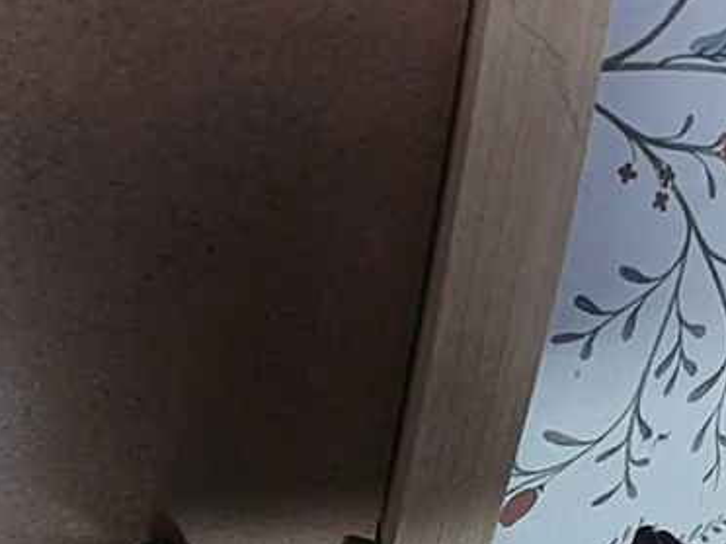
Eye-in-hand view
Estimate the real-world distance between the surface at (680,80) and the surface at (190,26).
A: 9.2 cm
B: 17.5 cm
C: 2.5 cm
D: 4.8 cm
A: 9.2 cm

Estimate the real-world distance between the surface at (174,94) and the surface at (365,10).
2.6 cm

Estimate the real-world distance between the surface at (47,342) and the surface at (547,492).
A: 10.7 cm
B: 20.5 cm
A: 10.7 cm

